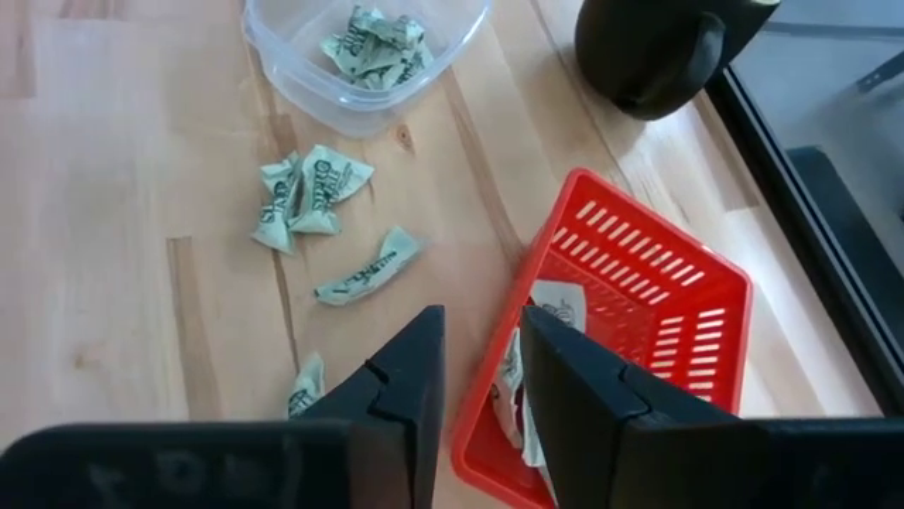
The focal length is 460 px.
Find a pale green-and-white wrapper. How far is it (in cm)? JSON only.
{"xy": [343, 290], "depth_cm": 21.5}
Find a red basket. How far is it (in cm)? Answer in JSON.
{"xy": [667, 291], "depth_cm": 25.9}
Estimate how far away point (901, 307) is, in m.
1.712
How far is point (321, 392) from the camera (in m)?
0.198
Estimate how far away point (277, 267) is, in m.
0.218
